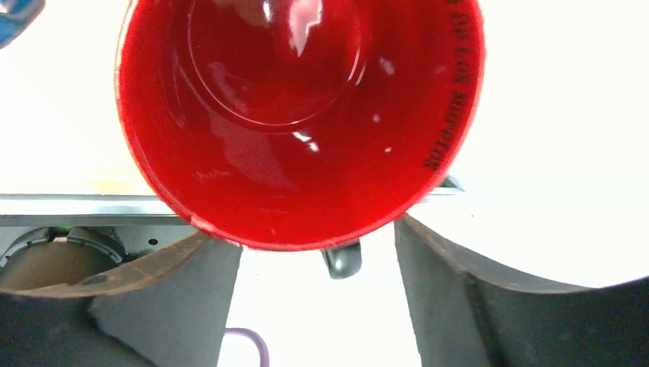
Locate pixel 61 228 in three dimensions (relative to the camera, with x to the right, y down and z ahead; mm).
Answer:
(-166, 30, 207)

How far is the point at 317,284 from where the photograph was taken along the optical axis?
0.30m

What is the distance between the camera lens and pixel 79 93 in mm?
176

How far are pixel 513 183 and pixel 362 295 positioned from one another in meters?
0.18

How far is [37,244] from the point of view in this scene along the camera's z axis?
0.20m

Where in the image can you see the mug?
(298, 115)

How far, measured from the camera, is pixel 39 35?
15.9 cm

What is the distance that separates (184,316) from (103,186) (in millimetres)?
143

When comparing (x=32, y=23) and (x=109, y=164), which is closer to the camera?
(x=32, y=23)

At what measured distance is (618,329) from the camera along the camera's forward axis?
5.1 centimetres

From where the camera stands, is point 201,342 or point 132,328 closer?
point 132,328

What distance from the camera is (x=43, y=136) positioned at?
0.598 ft

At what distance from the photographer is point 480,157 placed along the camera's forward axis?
0.908 ft

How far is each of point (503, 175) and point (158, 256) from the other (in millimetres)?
287

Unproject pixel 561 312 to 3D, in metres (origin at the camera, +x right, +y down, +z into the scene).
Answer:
(0.044, 0.024, 0.059)

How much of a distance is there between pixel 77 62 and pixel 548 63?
0.996 ft

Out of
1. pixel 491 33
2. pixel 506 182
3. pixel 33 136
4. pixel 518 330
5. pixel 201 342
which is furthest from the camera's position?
pixel 506 182

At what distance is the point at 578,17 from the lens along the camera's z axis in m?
0.23
